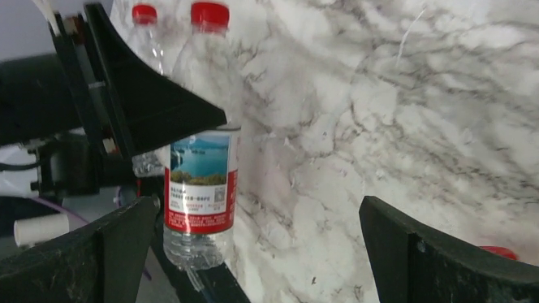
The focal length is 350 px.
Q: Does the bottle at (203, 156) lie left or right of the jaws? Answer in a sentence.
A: To reach the bottle at (203, 156), the hand has to go left.
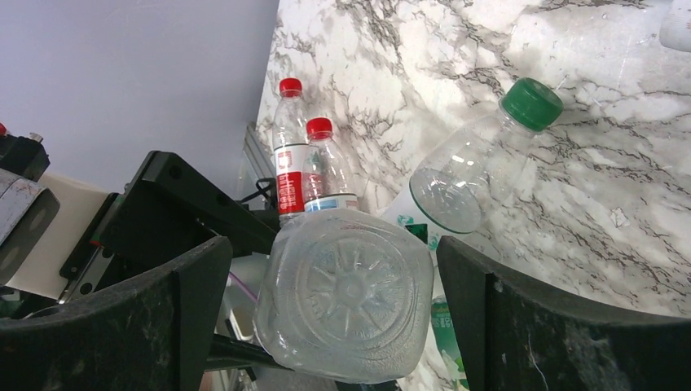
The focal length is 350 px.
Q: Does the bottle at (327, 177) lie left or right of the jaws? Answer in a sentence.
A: To reach the bottle at (327, 177), the hand has to go left.
